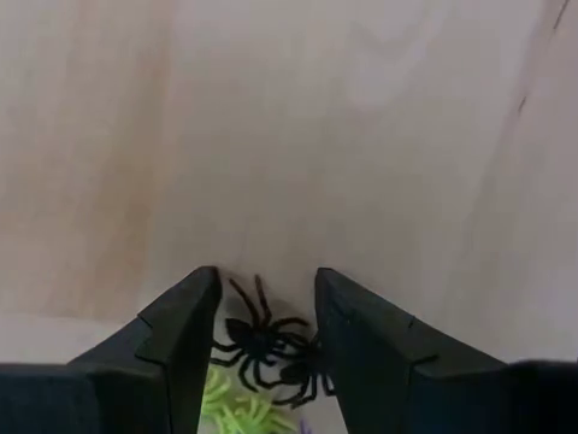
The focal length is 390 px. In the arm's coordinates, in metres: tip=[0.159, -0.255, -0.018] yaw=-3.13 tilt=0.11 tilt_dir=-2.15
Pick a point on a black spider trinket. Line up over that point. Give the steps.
Black spider trinket: at (265, 344)
Spot straight below the gripper: (268, 288)
Gap right in the picture ≈ -0.001 m
Gap up in the picture ≈ -0.016 m
Picture right, in the arm's axes = (cos(yaw), sin(yaw)) = (cos(-3.13), sin(-3.13)) = (-1.000, -0.012)
Picture up, in the arm's axes = (-sin(yaw), cos(yaw)) = (0.012, -1.000)
Move = gap right × picture right + gap up × picture up = -0.001 × (-1.000, -0.012) + (-0.016) × (0.012, -1.000) = (0.001, 0.016) m
Goal = tip + move = (0.159, -0.255) + (0.001, 0.016) = (0.160, -0.239) m
Length of the move = √(0.001² + 0.016²) = 0.016 m
Lined up to begin with (within 0.02 m)? 0.016 < 0.02, so yes
